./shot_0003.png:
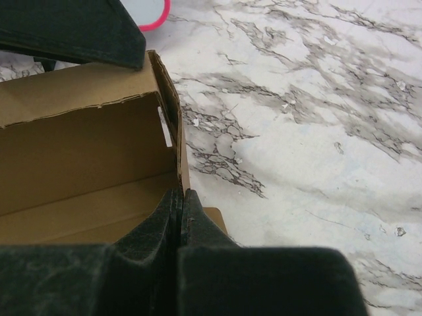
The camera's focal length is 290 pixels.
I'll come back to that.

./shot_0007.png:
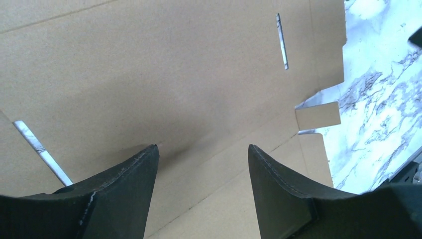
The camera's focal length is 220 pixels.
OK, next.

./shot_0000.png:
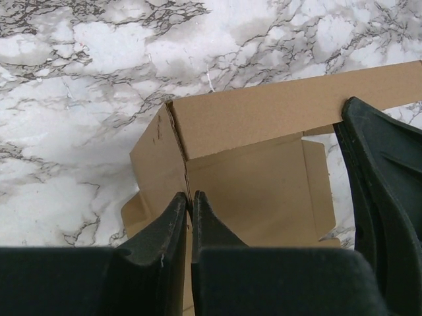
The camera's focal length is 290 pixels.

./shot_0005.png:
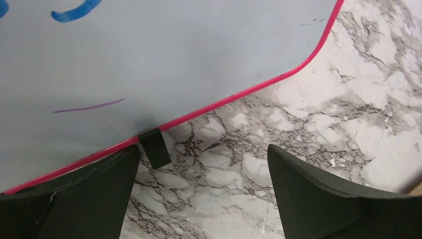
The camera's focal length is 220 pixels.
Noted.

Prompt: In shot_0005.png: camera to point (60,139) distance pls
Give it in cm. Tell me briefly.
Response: I'd estimate 10.5 cm.

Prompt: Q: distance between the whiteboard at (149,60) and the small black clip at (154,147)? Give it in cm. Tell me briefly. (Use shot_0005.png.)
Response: It comes to 5.7 cm.

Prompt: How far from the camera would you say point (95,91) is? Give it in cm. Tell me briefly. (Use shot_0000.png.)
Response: The camera is 23.2 cm from point (95,91).

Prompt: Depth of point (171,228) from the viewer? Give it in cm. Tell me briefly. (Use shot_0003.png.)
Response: About 9.4 cm.

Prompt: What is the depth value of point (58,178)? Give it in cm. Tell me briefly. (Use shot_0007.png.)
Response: Looks like 13.4 cm.

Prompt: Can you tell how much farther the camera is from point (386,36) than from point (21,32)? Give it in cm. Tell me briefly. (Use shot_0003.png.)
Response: Point (386,36) sits 23.8 cm further back.

